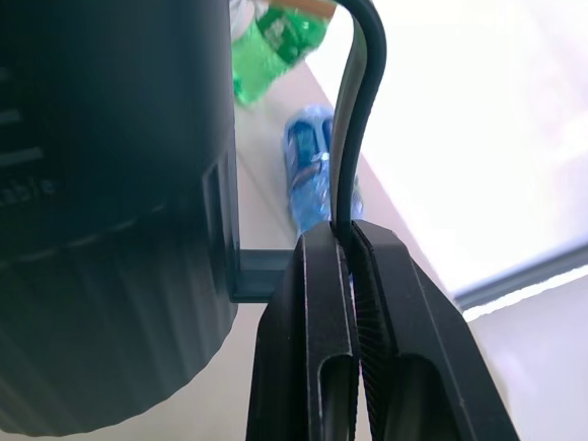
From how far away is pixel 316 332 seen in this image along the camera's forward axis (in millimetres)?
61

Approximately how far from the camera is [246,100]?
1.431 ft

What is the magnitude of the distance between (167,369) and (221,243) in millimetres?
38

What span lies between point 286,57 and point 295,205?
13.8 centimetres

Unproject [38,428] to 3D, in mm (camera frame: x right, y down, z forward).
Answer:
(-63, 51, 97)

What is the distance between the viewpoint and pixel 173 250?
0.08 meters

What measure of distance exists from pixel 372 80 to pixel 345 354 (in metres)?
0.04

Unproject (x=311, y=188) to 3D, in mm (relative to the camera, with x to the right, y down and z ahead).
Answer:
(16, -30, 371)

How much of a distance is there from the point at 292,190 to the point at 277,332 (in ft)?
1.05

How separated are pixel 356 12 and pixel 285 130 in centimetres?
37.4

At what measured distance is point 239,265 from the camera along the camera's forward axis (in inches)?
4.08

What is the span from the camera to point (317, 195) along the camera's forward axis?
37.0 centimetres

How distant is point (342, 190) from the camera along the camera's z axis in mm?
80

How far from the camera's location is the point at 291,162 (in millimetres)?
393

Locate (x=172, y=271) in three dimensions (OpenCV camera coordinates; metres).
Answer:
(-0.025, 0.010, 0.081)

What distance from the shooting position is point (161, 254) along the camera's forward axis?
0.252ft

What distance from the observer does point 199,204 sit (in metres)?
0.08

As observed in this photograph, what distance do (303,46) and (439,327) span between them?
0.34 meters
